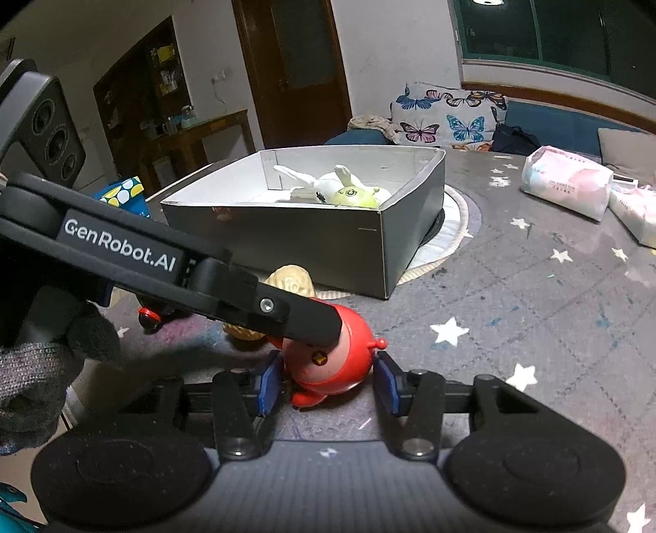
[request] distance camera the grey star-print mat at pixel (533, 312)
Use inches.
[reply] The grey star-print mat at pixel (533, 312) sits about 7.2 in away.
[request] distance camera the white plush rabbit at pixel (324, 183)
Use inches.
[reply] The white plush rabbit at pixel (324, 183) sits about 12.7 in away.
[request] distance camera the green round toy at pixel (355, 197)
Use inches.
[reply] The green round toy at pixel (355, 197) sits about 10.1 in away.
[request] distance camera the red round toy at pixel (328, 361)
Use inches.
[reply] The red round toy at pixel (328, 361) sits about 5.1 in away.
[request] distance camera the surface at (423, 121)
Use inches.
[reply] The surface at (423, 121) sits about 56.2 in away.
[request] distance camera the open grey box at pixel (312, 242)
Use inches.
[reply] The open grey box at pixel (312, 242) sits about 8.9 in away.
[request] Order the surface at (492, 45) and the surface at (455, 46) by distance to the camera: which is closest?
[reply] Going with the surface at (455, 46).
[request] I'd like to know which is nearer the camera: the surface at (509, 54) or the surface at (148, 245).
[reply] The surface at (148, 245), by the look of it.
